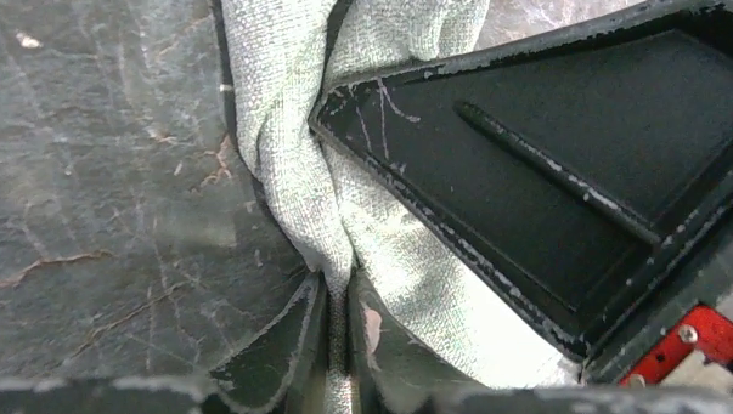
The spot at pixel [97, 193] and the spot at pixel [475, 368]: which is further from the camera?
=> The spot at pixel [475, 368].
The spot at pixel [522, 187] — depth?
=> 4.1 inches.
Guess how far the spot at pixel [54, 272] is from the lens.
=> 3.7 inches.
